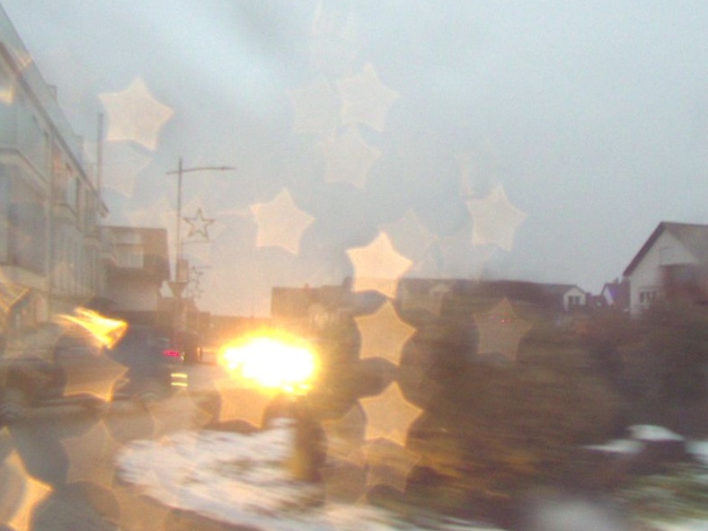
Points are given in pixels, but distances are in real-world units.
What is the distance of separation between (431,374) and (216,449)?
374cm

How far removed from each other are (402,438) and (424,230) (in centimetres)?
149

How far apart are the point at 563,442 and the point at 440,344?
49.4 inches

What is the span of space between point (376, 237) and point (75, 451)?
602 cm

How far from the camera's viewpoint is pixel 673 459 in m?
6.28

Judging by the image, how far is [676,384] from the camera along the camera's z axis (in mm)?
8291

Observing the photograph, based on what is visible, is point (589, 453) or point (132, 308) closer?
point (589, 453)

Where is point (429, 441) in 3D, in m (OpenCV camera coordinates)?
(0.55, 1.22, 6.29)

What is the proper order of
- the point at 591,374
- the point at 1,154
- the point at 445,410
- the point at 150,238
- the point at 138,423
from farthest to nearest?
the point at 150,238 > the point at 1,154 > the point at 138,423 > the point at 591,374 > the point at 445,410

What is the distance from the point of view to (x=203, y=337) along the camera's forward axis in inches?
2718

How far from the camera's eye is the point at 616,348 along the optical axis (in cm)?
877

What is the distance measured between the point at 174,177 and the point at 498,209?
32233 mm

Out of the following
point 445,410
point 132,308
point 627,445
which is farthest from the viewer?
point 132,308

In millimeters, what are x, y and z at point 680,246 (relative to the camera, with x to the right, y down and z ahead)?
(22036, -1269, 58879)

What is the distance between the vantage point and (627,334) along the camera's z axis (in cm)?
867

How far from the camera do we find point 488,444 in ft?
20.6

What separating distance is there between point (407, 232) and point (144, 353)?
433 inches

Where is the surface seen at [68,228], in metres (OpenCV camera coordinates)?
(-11.65, -1.42, 38.38)

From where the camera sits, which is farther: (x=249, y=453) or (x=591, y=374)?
(x=249, y=453)

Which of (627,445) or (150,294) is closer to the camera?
(627,445)

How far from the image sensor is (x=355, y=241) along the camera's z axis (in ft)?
22.2

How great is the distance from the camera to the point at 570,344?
6745mm

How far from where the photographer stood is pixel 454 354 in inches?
247
